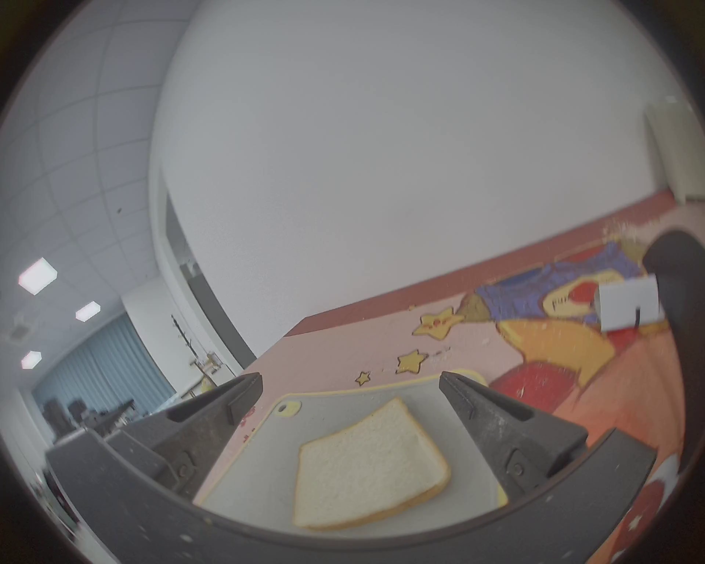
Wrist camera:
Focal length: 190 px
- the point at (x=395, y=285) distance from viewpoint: 42.6 cm
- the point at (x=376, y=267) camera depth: 43.0 cm
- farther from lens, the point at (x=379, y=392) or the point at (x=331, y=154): the point at (x=331, y=154)
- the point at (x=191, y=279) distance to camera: 210.6 cm
